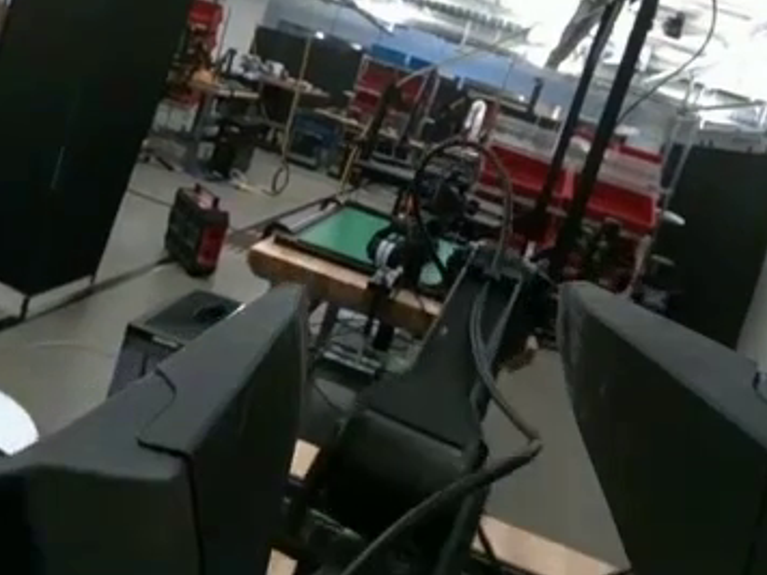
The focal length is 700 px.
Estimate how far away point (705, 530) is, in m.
0.07
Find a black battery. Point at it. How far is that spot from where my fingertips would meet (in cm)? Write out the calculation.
Where the fingertips would meet: at (443, 317), depth ≈ 11.0 cm
Black battery: at (199, 220), depth ≈ 408.6 cm
Ahead = object depth - fingertip depth = 408.6 - 11.0 = 397.6 cm
Right of the fingertips ≈ -106.3 cm
Down from the fingertips ≈ 12.8 cm
Total distance = sqrt(ahead^2 + right^2 + down^2) = sqrt(397.6^2 + (-106.3)^2 + 12.8^2) = 411.8 cm
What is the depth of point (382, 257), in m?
1.72
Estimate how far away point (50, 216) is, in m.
3.06
